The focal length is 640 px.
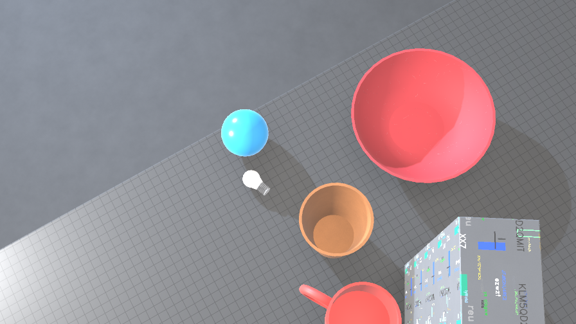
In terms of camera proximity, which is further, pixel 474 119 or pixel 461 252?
pixel 474 119

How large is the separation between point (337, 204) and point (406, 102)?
16.9 cm

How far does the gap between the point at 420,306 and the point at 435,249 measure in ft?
0.315

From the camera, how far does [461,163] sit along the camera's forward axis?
741mm

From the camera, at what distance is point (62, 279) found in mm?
754

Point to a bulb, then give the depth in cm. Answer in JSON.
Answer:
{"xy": [255, 182], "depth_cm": 75.8}

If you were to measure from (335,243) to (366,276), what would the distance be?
5.3 centimetres

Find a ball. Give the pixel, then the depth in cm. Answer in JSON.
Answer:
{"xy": [244, 132], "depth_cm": 73.7}

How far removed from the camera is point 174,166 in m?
0.787

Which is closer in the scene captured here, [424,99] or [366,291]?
[366,291]

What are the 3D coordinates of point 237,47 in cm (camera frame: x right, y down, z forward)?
(-14.4, -32.6, 181.4)

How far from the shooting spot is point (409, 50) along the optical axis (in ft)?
2.496

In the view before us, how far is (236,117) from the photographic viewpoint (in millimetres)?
744

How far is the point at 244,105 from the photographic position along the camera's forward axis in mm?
1764

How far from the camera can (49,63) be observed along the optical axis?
5.986 ft

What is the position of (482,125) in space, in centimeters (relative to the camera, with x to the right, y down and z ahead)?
(22.9, -4.3, 75.0)

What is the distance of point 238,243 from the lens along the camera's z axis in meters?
0.757

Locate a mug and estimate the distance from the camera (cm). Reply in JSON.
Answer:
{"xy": [357, 305], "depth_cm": 72.8}

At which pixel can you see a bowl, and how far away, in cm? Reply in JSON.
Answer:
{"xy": [423, 115], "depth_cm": 78.8}

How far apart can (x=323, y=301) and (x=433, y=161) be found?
22.7cm
